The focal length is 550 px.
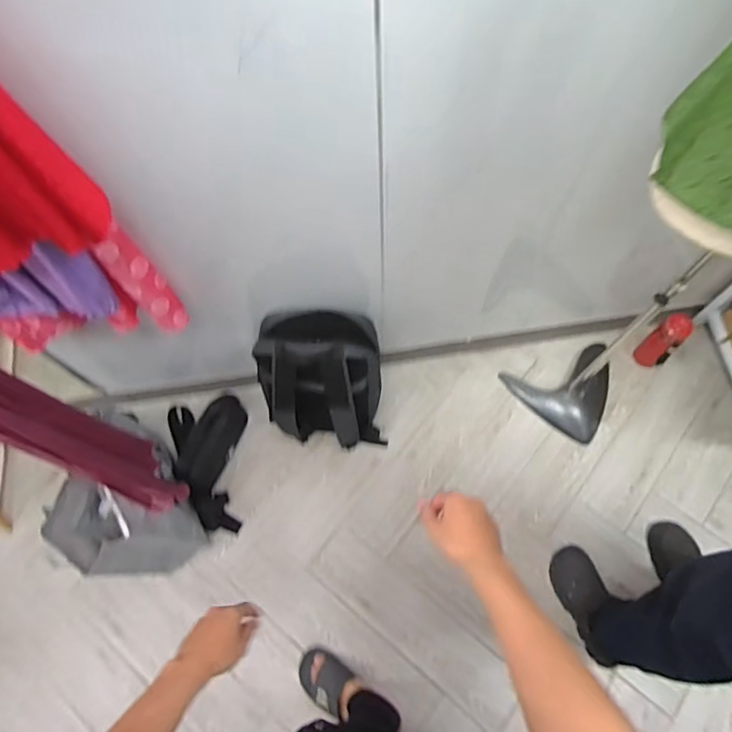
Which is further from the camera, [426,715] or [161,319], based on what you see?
[426,715]

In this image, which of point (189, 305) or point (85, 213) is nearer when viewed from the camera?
point (85, 213)

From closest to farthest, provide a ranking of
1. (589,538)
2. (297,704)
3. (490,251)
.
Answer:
(297,704) → (589,538) → (490,251)

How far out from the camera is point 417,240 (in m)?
1.580

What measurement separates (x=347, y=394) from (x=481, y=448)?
1.569ft

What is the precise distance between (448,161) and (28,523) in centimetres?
151.3

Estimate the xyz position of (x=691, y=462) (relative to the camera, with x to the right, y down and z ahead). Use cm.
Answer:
(91.0, 27.0, 152.6)

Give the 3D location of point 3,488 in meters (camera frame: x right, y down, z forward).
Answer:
(-1.006, 0.341, 1.516)

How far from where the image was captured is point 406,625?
4.540 ft

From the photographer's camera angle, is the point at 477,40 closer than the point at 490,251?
Yes

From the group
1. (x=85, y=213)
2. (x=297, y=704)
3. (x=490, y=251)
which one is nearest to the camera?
(x=85, y=213)

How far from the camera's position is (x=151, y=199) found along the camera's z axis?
1.131m

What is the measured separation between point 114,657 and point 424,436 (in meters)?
0.976

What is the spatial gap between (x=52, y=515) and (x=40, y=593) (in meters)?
0.266

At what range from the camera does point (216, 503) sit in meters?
1.489

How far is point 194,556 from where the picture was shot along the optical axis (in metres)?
1.452

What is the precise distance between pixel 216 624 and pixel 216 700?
0.834 metres

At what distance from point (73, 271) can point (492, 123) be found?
1.139 metres

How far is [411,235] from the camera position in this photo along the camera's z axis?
1566 millimetres

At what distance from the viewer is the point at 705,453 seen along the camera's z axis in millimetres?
1538

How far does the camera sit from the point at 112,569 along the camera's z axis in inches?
47.08

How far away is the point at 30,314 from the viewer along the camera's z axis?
100.1 cm

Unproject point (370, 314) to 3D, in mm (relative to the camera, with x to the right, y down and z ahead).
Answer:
(13, -139, 1473)
